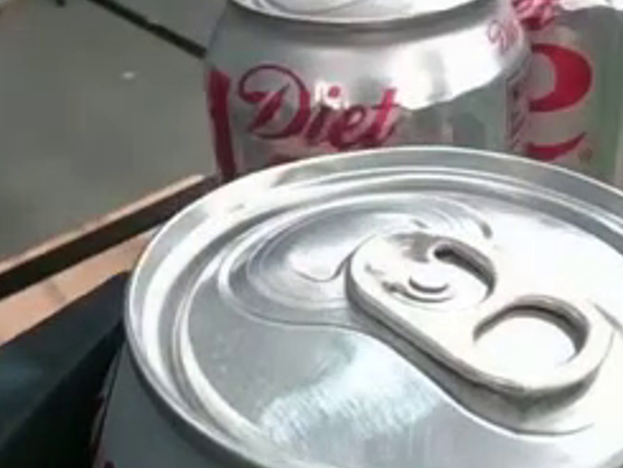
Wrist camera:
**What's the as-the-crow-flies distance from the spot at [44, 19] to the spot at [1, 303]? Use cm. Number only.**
301.7

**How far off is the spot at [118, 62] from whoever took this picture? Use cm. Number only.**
283.5

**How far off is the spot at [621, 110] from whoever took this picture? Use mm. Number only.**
187

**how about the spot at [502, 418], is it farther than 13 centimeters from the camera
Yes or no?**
no

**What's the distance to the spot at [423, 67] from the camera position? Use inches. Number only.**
5.5

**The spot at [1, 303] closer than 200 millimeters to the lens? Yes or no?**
no

